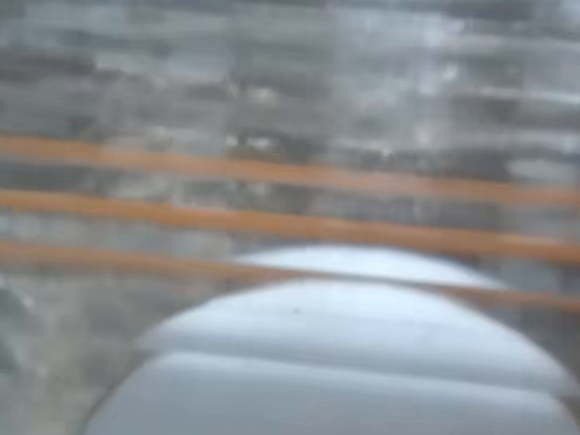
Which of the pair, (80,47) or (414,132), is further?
(80,47)

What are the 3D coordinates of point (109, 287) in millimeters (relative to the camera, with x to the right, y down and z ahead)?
(-72, 28, 237)

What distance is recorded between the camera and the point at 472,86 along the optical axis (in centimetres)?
27.6

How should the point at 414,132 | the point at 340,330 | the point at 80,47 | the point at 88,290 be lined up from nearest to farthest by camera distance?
the point at 340,330 → the point at 88,290 → the point at 414,132 → the point at 80,47

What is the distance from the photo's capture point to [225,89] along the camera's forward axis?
0.946 feet

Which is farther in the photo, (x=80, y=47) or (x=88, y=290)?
(x=80, y=47)

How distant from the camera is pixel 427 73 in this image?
0.926ft

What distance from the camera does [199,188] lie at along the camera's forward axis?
0.258m

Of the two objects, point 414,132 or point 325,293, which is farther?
point 414,132

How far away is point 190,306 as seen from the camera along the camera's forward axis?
22.8 cm

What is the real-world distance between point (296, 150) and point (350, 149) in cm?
2.4

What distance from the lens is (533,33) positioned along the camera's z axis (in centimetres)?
29.0

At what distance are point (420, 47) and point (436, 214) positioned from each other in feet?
0.306

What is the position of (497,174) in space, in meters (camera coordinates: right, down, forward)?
(0.092, -0.017, 0.247)

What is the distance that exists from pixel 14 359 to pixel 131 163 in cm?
9.2

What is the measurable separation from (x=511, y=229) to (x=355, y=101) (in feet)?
0.309

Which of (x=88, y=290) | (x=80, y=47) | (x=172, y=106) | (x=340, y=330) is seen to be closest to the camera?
(x=340, y=330)

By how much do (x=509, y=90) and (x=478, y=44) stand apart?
0.031 m

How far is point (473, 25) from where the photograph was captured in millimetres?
297

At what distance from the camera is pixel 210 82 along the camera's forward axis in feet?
0.958

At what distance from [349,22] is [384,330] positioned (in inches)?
6.37

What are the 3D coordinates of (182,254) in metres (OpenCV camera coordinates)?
(-0.043, 0.016, 0.241)

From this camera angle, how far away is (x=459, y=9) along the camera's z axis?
0.303 metres
